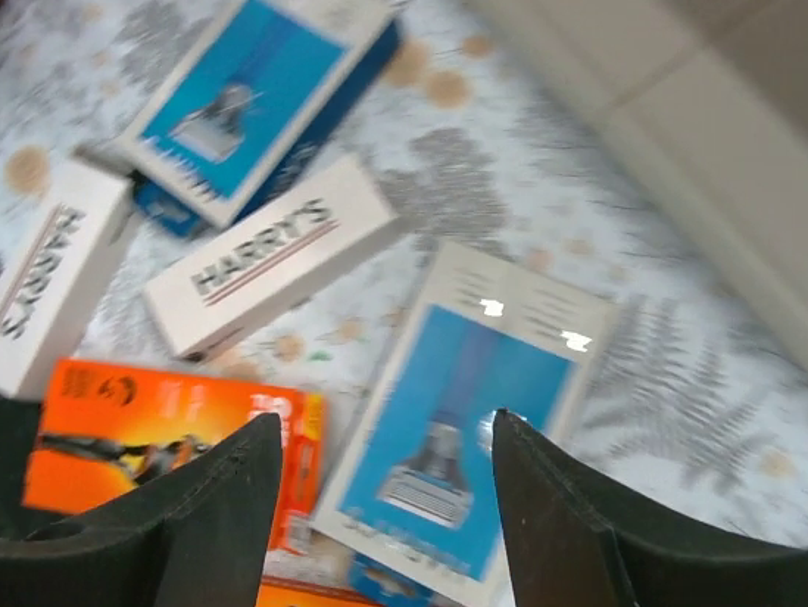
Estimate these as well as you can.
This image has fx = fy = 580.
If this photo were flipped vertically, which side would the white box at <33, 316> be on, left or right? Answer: left
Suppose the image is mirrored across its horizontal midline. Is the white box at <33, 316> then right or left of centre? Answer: left
